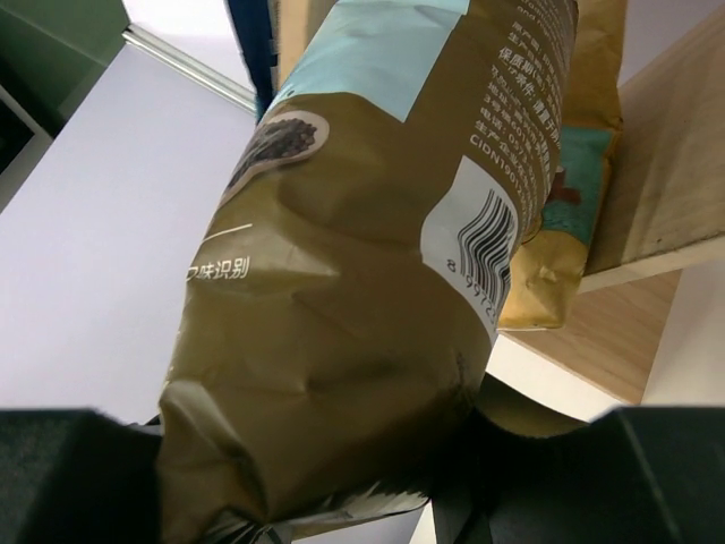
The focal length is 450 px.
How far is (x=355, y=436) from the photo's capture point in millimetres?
64

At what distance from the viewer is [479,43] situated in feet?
0.35

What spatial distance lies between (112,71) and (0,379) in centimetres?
60.7

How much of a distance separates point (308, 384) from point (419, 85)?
0.07 metres

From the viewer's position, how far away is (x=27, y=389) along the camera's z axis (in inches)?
29.20

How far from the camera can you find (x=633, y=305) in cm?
48.5

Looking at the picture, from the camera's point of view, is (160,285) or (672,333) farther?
(160,285)

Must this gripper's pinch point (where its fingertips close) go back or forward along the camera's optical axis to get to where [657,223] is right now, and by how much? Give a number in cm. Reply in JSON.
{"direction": "forward", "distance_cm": 8.5}

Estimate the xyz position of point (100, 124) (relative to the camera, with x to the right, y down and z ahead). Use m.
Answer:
(-0.517, -0.296, 0.851)

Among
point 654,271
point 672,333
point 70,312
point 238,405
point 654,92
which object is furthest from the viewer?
point 70,312

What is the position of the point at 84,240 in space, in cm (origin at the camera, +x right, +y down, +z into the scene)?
(-51.6, -6.6, 80.2)

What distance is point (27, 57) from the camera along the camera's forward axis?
1.57 meters

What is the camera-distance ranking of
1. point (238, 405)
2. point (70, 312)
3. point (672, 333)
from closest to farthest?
point (238, 405) → point (672, 333) → point (70, 312)

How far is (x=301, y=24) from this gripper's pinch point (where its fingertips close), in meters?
0.14

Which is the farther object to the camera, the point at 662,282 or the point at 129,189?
the point at 129,189

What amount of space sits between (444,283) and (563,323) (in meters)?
0.19

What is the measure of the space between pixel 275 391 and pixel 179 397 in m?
0.01

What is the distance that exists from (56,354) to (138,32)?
64.7 centimetres

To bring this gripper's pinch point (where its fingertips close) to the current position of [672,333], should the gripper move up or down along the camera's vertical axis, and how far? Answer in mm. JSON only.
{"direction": "down", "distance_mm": 42}

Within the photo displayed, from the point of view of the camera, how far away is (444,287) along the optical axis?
3.17 inches

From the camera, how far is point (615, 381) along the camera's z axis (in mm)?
464

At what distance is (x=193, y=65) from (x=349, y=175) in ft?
3.21

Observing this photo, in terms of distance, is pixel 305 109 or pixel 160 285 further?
pixel 160 285

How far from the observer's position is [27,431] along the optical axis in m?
0.03

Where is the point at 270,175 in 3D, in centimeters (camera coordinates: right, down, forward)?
(-1.8, -1.9, 8.3)

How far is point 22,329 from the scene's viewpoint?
0.76 meters

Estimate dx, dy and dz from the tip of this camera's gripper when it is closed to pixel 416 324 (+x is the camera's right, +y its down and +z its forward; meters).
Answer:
(0.010, -0.011, -0.074)
